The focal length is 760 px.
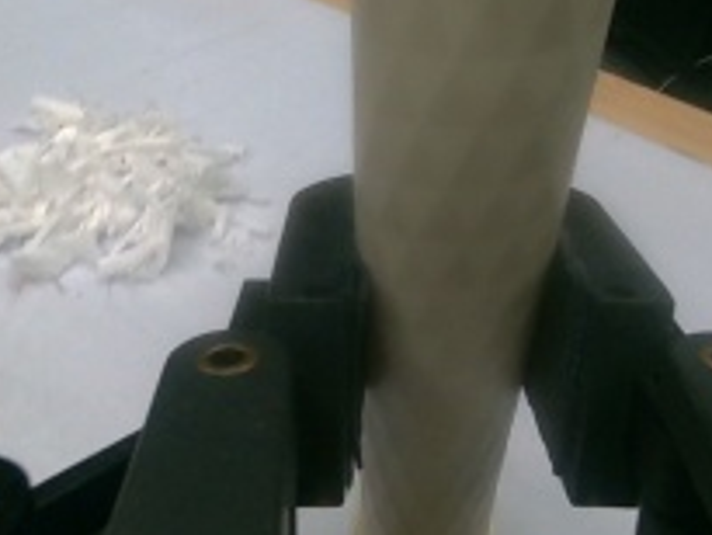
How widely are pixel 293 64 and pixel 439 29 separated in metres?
0.409

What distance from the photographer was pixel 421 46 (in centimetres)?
6.8

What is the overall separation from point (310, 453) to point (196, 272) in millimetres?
246

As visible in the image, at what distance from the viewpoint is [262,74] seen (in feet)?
1.465

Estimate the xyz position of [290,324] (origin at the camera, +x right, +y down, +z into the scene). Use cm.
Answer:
(-0.7, 0.6, 8.0)

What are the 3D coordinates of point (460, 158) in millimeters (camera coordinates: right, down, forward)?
(10, -11, 74)

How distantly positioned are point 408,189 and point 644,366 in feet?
0.102

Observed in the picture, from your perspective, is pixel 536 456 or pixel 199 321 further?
pixel 199 321

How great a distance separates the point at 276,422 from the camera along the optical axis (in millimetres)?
66

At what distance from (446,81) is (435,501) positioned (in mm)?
71

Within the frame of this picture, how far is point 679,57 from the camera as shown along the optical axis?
172.6 cm

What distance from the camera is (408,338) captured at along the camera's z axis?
0.091m

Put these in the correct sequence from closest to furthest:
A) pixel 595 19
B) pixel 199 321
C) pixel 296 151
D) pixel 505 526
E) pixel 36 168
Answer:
pixel 595 19 → pixel 505 526 → pixel 199 321 → pixel 36 168 → pixel 296 151

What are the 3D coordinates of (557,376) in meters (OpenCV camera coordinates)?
(0.023, 0.012, 0.087)

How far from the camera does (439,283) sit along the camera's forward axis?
0.085m

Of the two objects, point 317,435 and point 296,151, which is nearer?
point 317,435

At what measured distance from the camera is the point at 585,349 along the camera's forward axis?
8.0cm

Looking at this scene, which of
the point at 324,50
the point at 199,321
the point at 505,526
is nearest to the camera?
the point at 505,526

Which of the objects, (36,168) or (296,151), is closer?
(36,168)

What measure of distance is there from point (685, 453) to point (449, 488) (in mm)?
50

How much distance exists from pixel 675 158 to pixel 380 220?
1.235 feet

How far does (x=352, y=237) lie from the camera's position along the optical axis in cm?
9.2

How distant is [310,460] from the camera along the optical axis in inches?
3.33
